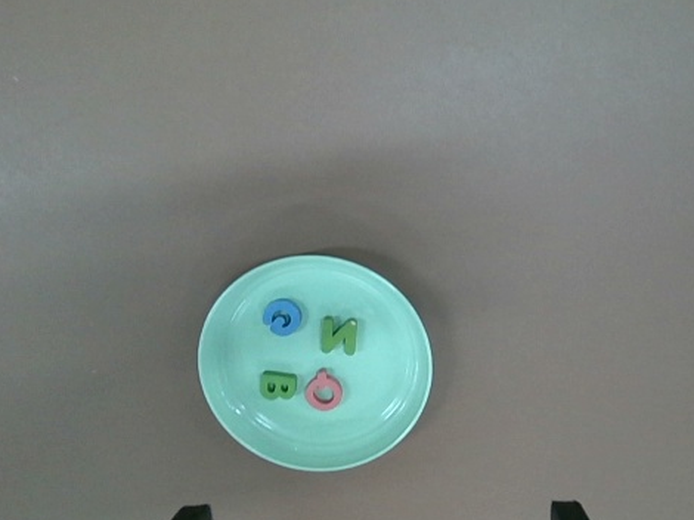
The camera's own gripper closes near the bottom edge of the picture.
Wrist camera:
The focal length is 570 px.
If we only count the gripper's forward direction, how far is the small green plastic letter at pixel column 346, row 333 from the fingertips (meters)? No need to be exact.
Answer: 0.33 meters
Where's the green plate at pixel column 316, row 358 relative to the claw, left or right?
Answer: left
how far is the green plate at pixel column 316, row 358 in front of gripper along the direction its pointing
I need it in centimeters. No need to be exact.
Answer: 34 centimeters
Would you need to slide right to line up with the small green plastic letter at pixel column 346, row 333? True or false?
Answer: false
